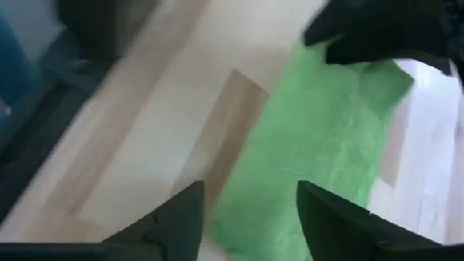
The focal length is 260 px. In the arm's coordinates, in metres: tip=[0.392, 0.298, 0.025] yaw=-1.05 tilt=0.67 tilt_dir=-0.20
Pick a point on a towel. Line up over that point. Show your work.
Towel: at (314, 160)
Going straight down, the gripper lands at: (213, 186)
Gap right in the image ≈ 0.074 m
Gap up in the image ≈ 0.016 m
Image right, in the arm's axes = (cos(yaw), sin(yaw)) = (cos(-1.05), sin(-1.05)) = (0.498, -0.867)
Image up, in the arm's axes = (-sin(yaw), cos(yaw)) = (0.867, 0.498)
Move = gap right × image right + gap up × image up = 0.074 × (0.498, -0.867) + 0.016 × (0.867, 0.498) = (0.051, -0.056) m
New position = tip + move = (0.392, 0.298) + (0.051, -0.056) = (0.443, 0.242) m
Length of the move = √(0.051² + (-0.056)²) = 0.076 m
Lined up before the move (within 0.02 m)? 0.076 ≥ 0.02, so no
